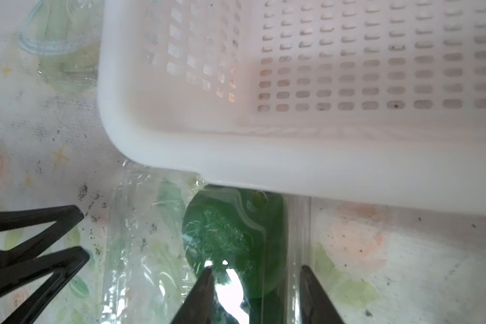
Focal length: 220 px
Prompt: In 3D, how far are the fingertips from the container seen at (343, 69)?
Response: The gap from the gripper tips to the container seen at (343, 69) is around 5.7 in.

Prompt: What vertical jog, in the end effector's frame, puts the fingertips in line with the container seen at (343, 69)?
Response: The gripper's vertical error to the container seen at (343, 69), expressed in its own frame, is 2.4 in up.

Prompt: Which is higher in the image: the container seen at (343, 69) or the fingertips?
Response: In the image, the container seen at (343, 69) appears higher than the fingertips.

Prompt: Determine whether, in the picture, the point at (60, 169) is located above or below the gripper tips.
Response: The point at (60, 169) appears above the gripper tips in the picture.

